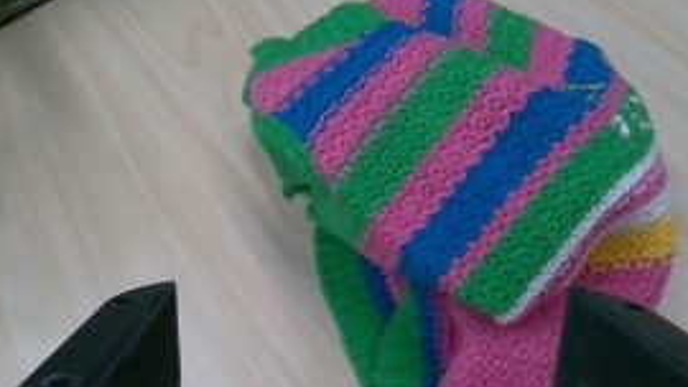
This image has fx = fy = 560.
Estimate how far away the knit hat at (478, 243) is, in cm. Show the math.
Real span ≈ 11.6 cm
Edges: (329, 305), (662, 168)
Span in the image = √((662 − 329)² + (305 − 168)²) = 360 px
Depth = focal length × real span ÷ span in the image = 560 × 11.6 ÷ 360 = 18.0 cm
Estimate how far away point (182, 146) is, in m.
0.259
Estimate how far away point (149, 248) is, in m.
0.239
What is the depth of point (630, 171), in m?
0.155
